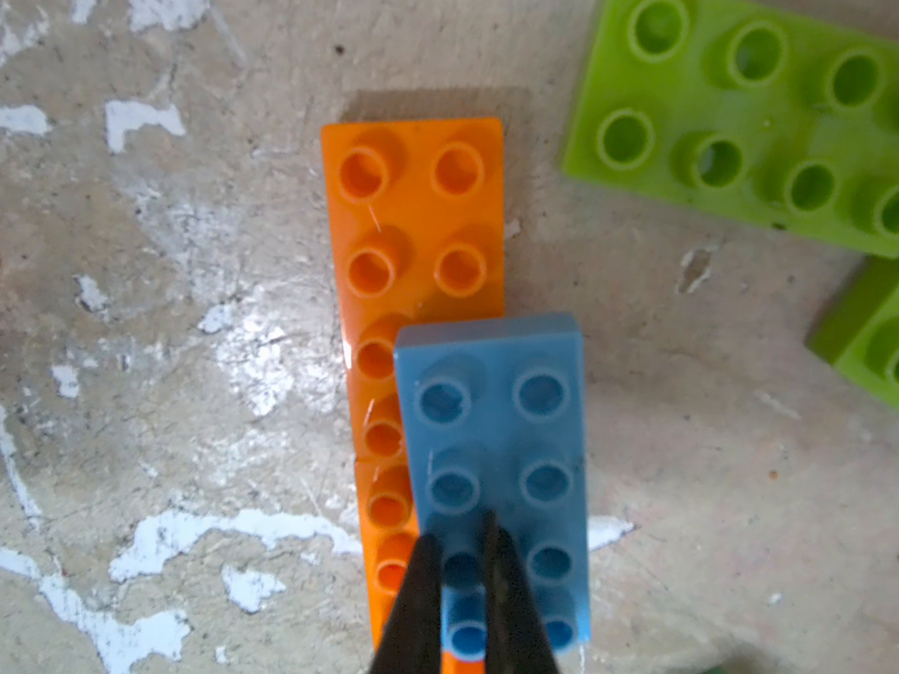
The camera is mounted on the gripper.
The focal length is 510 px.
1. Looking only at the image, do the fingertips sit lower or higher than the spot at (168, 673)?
Higher.
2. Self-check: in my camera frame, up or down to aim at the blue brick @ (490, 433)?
Up.
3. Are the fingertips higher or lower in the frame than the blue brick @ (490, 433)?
Lower.
